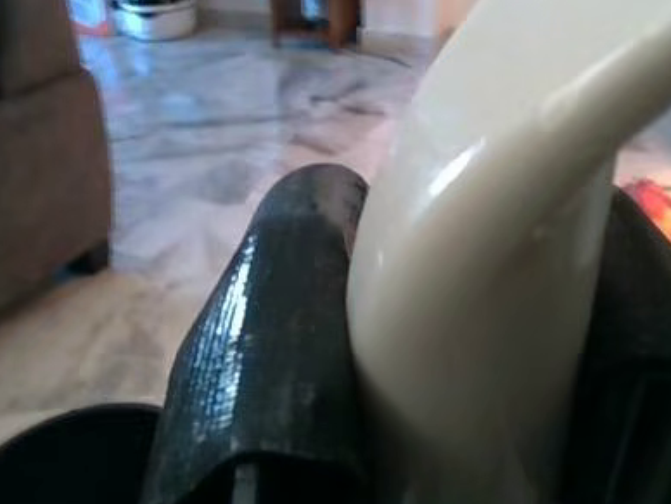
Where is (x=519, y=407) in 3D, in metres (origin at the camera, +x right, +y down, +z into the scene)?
(0.016, 0.013, 0.060)

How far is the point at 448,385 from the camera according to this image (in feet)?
0.190

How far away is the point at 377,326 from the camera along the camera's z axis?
2.29 inches

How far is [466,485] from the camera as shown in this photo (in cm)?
6.4

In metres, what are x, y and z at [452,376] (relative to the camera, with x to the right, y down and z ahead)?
(0.009, 0.010, 0.057)

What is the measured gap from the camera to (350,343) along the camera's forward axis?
2.46 inches

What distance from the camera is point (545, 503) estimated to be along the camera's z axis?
70mm

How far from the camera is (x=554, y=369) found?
0.196 feet

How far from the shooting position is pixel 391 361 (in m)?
0.058

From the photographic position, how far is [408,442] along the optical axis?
6.2 centimetres

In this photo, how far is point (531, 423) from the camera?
0.204ft
